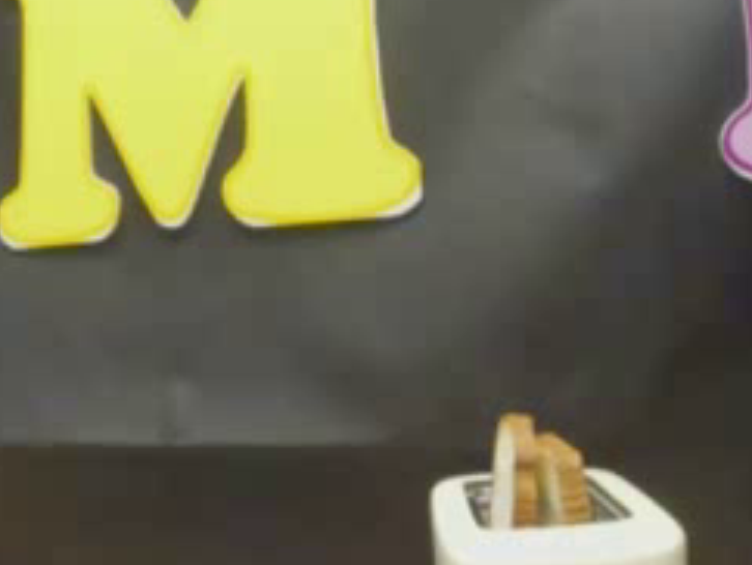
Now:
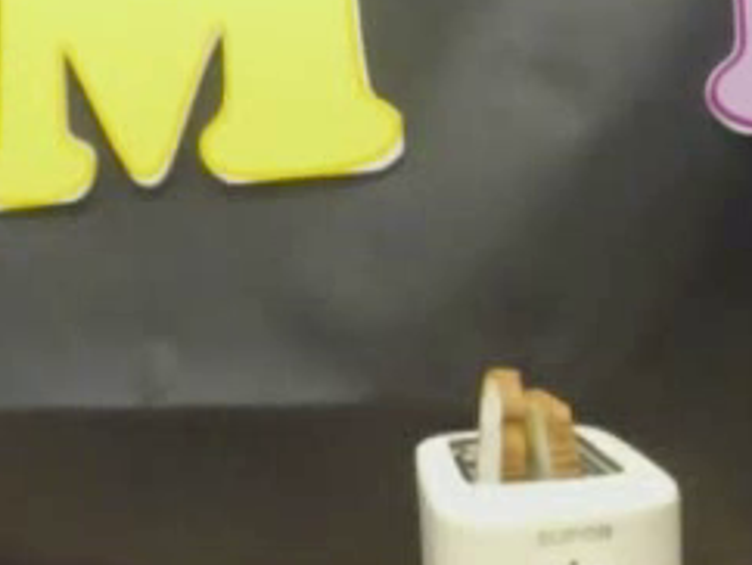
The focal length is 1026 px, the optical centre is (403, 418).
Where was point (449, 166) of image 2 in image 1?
[466, 211]
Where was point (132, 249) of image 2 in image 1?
[154, 289]
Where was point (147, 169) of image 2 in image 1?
[170, 211]
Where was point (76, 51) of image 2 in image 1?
[100, 92]
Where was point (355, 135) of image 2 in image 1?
[375, 179]
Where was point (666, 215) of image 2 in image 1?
[679, 260]
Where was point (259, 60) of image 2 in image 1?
[281, 104]
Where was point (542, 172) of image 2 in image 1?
[558, 217]
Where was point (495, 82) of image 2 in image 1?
[513, 128]
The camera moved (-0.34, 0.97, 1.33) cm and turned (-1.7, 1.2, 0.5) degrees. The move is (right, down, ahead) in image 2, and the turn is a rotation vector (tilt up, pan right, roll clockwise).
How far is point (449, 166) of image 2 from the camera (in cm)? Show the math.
Match in image 1: (466, 211)
Lens distortion: too large to triangulate
Estimated depth ≈ 63.3 cm
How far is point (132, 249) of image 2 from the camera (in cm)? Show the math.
Match in image 1: (154, 289)
Lens distortion: too large to triangulate
Estimated depth ≈ 69.4 cm
